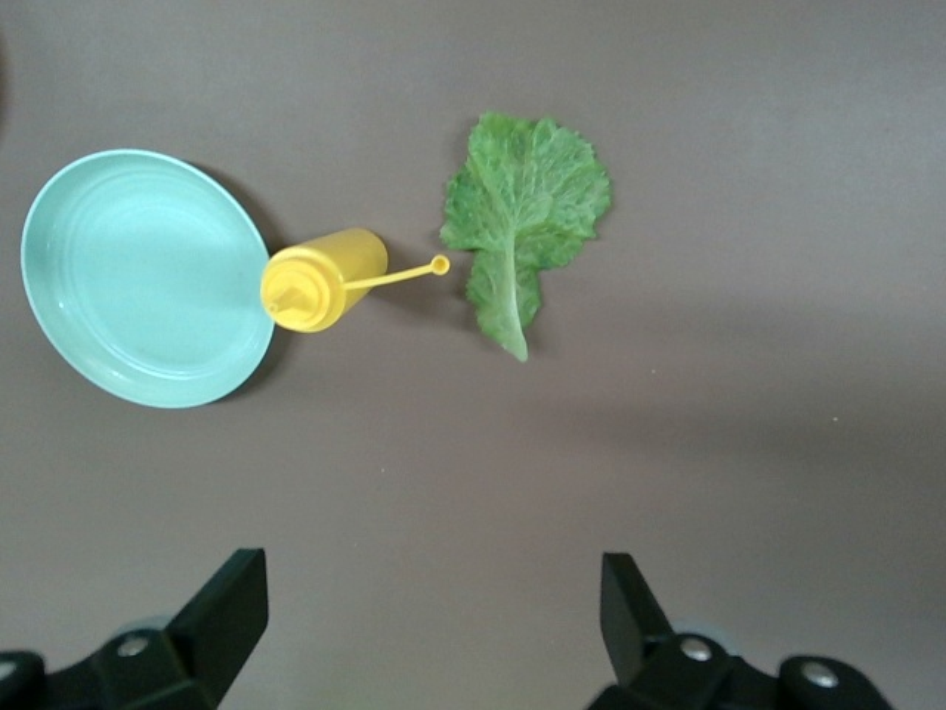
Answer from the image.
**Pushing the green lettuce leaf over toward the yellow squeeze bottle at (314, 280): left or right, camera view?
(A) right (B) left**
B

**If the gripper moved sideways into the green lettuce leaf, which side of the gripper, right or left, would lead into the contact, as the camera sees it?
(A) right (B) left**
A

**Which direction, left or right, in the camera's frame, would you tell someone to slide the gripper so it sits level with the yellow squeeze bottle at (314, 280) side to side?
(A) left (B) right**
A

